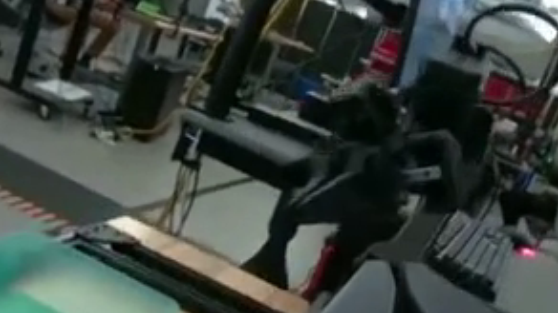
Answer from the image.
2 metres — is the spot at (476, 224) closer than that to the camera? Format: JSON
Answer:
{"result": true}
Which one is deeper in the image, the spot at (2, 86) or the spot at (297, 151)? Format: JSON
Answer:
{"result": "spot at (2, 86)"}
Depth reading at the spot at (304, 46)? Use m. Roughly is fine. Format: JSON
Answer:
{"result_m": 5.3}
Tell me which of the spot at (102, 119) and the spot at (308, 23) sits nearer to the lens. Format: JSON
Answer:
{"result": "spot at (102, 119)"}
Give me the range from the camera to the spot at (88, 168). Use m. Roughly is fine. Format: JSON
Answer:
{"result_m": 3.8}
